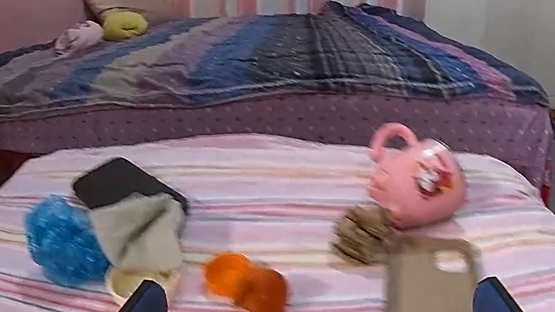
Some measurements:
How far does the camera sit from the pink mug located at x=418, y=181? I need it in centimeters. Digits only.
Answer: 32.1
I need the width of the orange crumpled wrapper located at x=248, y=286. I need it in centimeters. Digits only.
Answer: 3.5
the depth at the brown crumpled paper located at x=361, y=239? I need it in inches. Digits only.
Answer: 12.3
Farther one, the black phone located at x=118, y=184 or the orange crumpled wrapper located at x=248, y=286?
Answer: black phone
